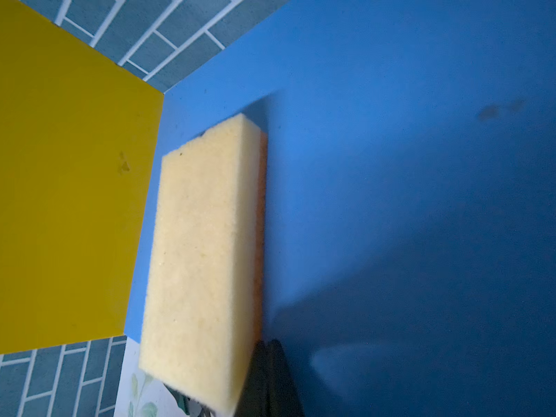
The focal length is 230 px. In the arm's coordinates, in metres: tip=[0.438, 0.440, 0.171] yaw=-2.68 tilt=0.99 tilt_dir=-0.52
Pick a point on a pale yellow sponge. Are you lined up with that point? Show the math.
Pale yellow sponge: at (202, 317)
Spot straight below the gripper: (274, 349)
Gap right in the picture: about -0.021 m
Gap up in the picture: about 0.012 m
Picture right, in the arm's axes = (cos(yaw), sin(yaw)) = (cos(-2.68), sin(-2.68)) = (-0.895, -0.445)
Picture up, in the arm's axes = (-sin(yaw), cos(yaw)) = (0.445, -0.895)
Move = gap right * picture right + gap up * picture up = -0.021 * (-0.895, -0.445) + 0.012 * (0.445, -0.895) = (0.024, -0.001) m
New position = tip + move = (0.438, 0.440) + (0.024, -0.001) = (0.462, 0.439) m
Distance to move = sqrt(0.024^2 + (-0.001)^2) = 0.024 m
Lined up (within 0.02 m)? 0.024 >= 0.02, so no
